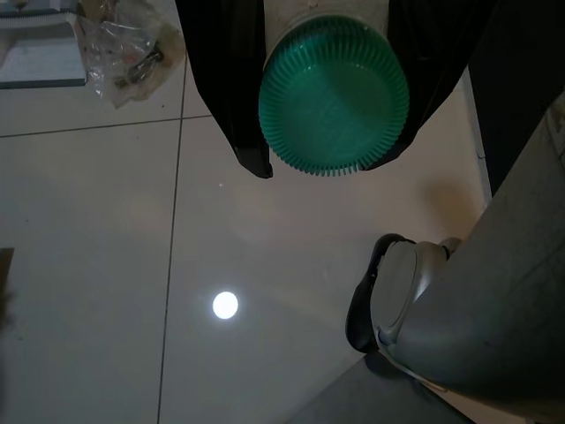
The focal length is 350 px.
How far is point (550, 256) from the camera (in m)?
0.107
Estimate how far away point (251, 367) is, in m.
0.536
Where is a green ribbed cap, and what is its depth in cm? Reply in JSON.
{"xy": [333, 95], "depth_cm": 6.4}
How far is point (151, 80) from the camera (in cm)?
60.7
